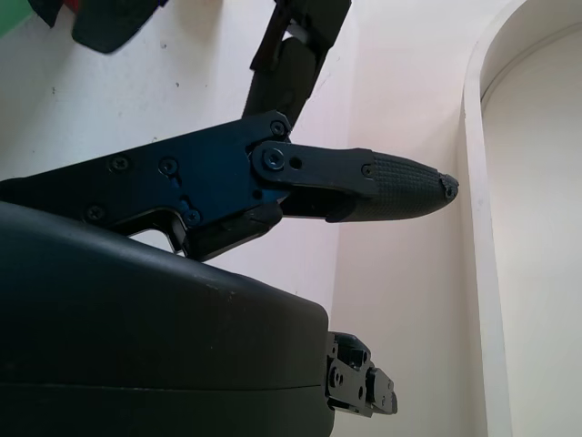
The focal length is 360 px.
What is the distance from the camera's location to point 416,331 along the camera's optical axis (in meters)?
0.612

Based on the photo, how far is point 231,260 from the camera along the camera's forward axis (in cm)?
31.8

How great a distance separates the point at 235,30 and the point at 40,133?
203mm

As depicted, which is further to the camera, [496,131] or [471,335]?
[496,131]

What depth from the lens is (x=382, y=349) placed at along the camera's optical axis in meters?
0.613

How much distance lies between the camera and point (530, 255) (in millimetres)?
678

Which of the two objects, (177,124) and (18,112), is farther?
(177,124)

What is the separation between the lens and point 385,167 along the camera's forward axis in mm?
96

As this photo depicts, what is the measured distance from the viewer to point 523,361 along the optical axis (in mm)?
618

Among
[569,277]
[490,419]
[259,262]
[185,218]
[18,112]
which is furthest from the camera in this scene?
[569,277]

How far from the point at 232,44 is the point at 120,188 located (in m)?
0.269

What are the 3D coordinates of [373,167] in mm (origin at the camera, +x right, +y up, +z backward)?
(20, 14, -95)

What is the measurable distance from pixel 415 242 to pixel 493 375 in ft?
0.808

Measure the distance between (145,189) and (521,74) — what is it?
99.6 cm

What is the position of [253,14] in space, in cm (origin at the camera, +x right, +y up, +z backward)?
(-4.3, 19.4, -33.5)

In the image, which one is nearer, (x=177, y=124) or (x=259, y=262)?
(x=177, y=124)

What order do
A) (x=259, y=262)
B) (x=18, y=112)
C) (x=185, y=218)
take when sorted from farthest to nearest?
1. (x=259, y=262)
2. (x=18, y=112)
3. (x=185, y=218)

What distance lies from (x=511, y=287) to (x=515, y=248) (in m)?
0.077

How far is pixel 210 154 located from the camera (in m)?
0.083

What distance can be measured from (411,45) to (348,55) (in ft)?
1.036

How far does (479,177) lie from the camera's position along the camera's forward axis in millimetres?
624

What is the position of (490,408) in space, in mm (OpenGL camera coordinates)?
(266, -261, -490)

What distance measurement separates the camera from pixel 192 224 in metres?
0.079
